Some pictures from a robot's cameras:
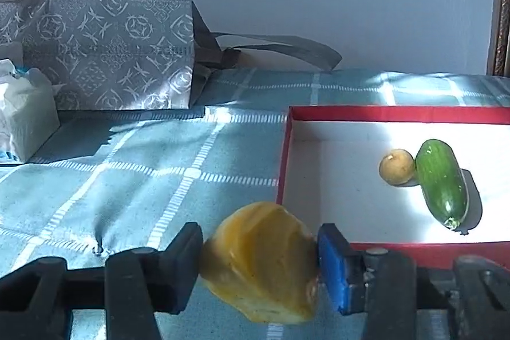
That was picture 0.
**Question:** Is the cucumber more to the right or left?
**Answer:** right

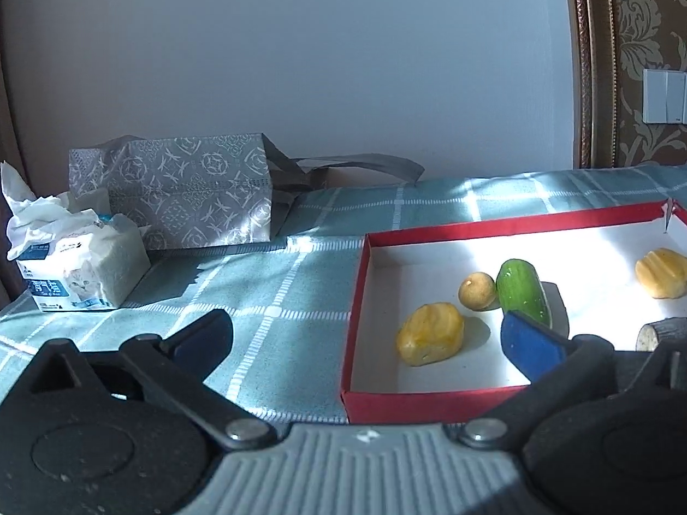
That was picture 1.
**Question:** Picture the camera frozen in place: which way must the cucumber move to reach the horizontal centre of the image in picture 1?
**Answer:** left

